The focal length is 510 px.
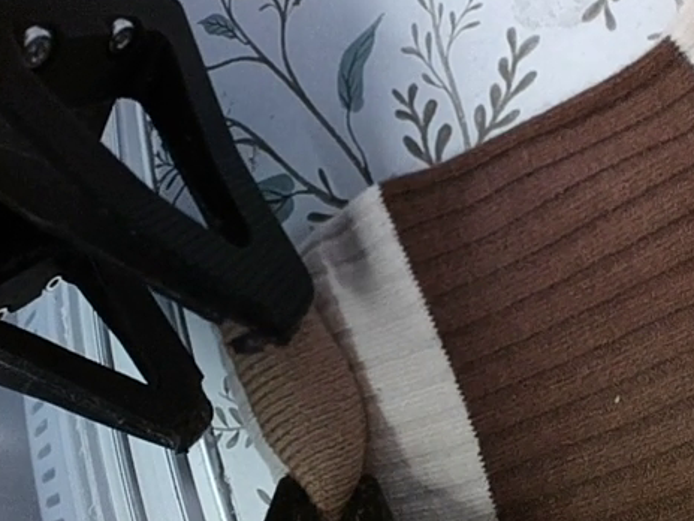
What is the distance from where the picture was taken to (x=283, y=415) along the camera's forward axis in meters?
0.093

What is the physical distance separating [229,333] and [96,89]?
56mm

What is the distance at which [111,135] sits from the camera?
20.0cm

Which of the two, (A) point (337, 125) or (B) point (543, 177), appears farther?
(A) point (337, 125)

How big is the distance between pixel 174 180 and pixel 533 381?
5.08 inches

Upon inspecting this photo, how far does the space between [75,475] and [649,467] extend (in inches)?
7.40

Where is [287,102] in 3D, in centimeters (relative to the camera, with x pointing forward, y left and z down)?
(13.8, 1.6, -4.4)

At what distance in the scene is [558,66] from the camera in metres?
0.093

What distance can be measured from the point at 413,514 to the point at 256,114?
0.373ft

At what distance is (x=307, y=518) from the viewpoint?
0.260 ft

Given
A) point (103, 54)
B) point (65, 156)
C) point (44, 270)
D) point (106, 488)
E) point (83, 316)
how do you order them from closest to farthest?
point (65, 156)
point (103, 54)
point (44, 270)
point (106, 488)
point (83, 316)

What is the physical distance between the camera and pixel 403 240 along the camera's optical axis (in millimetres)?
103

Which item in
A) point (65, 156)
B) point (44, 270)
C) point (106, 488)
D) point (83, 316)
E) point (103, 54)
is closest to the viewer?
point (65, 156)

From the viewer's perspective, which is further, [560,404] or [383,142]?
[383,142]

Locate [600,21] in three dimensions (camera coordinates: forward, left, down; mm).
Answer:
(89, -53, -49)

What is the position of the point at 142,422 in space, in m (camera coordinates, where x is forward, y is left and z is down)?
(0.099, 0.043, 0.035)

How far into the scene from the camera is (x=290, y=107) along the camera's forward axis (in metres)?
0.136

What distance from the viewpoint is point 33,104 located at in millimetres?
60

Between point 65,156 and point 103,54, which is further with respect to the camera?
point 103,54

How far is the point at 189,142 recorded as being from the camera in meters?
0.093

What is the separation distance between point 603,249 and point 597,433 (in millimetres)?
31

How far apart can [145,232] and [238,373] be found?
0.135ft

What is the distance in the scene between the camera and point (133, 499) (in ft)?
0.476
